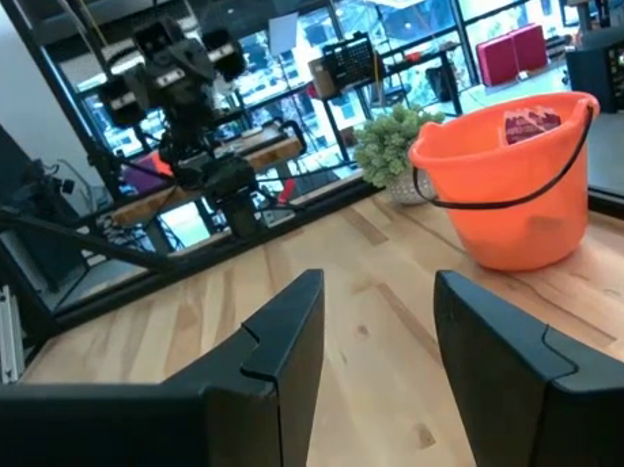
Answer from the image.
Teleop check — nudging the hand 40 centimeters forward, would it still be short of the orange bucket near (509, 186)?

No

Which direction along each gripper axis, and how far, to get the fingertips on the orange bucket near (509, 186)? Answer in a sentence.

The TCP reaches the orange bucket near (509, 186) after a tool-frame translation of 4.6 inches to the right, 1.7 inches down and 9.5 inches forward.

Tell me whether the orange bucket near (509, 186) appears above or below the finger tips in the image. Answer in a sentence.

In the image, the orange bucket near (509, 186) is above the finger tips.

